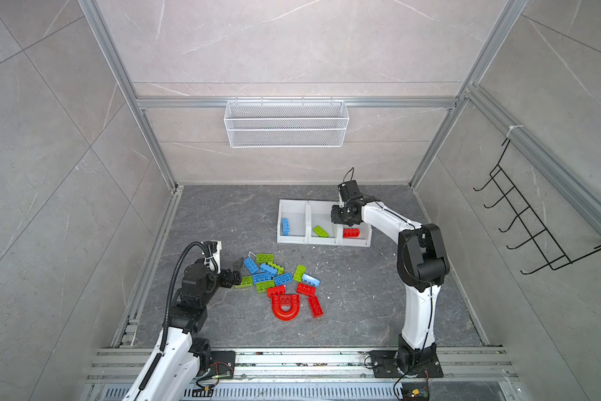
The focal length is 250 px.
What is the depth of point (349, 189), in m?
0.823
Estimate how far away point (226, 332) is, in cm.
81.2
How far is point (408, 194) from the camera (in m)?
1.206
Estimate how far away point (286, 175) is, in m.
1.237
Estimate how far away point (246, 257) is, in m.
0.969
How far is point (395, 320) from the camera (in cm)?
84.1
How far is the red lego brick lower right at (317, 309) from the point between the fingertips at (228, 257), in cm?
34.0
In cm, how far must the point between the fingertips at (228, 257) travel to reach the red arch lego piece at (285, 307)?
26.1
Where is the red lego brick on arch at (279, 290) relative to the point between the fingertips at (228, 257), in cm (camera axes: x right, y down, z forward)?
16.6, 12.4, 5.1
